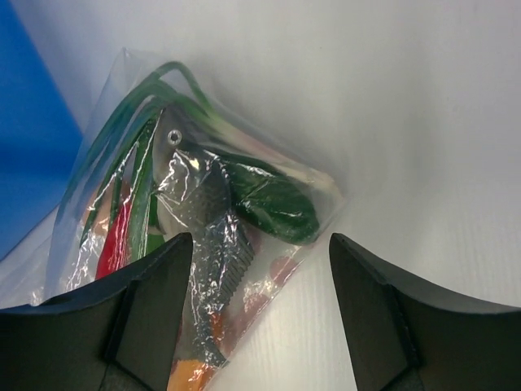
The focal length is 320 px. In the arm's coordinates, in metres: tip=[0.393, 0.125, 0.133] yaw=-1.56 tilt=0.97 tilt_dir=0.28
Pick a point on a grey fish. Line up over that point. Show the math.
Grey fish: at (199, 212)
Spot straight below the gripper: (305, 230)
Error right in the picture: about -0.067 m
Error up in the picture: about 0.014 m
Picture right, in the arm's axes = (cos(yaw), sin(yaw)) = (cos(-1.56), sin(-1.56)) = (0.011, -1.000)
Picture up, in the arm's axes = (-sin(yaw), cos(yaw)) = (1.000, 0.011)
Move = error right * picture right + error up * picture up = -0.067 * (0.011, -1.000) + 0.014 * (1.000, 0.011) = (0.013, 0.067) m
Target = tip + move = (0.393, 0.125) + (0.013, 0.067) = (0.406, 0.192) m
Distance to move = sqrt(0.013^2 + 0.067^2) = 0.068 m
Lined up already (within 0.02 m)? 0.068 >= 0.02, so no
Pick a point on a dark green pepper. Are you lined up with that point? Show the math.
Dark green pepper: at (273, 204)
Spot straight below the gripper: (305, 230)
Error right in the picture: about -0.021 m
Error up in the picture: about 0.019 m
Picture right, in the arm's axes = (cos(yaw), sin(yaw)) = (cos(-1.56), sin(-1.56)) = (0.011, -1.000)
Picture up, in the arm's axes = (-sin(yaw), cos(yaw)) = (1.000, 0.011)
Move = error right * picture right + error up * picture up = -0.021 * (0.011, -1.000) + 0.019 * (1.000, 0.011) = (0.019, 0.021) m
Target = tip + move = (0.393, 0.125) + (0.019, 0.021) = (0.412, 0.146) m
Distance to move = sqrt(0.019^2 + 0.021^2) = 0.028 m
Lined up (within 0.02 m)? 0.028 >= 0.02, so no
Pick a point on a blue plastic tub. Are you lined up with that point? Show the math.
Blue plastic tub: at (32, 122)
Spot straight below the gripper: (305, 230)
Error right in the picture: about -0.240 m
Error up in the picture: about 0.097 m
Picture right, in the arm's axes = (cos(yaw), sin(yaw)) = (cos(-1.56), sin(-1.56)) = (0.011, -1.000)
Picture up, in the arm's axes = (-sin(yaw), cos(yaw)) = (1.000, 0.011)
Move = error right * picture right + error up * picture up = -0.240 * (0.011, -1.000) + 0.097 * (1.000, 0.011) = (0.094, 0.241) m
Target = tip + move = (0.393, 0.125) + (0.094, 0.241) = (0.487, 0.366) m
Distance to move = sqrt(0.094^2 + 0.241^2) = 0.259 m
Lined up (within 0.02 m)? 0.259 >= 0.02, so no
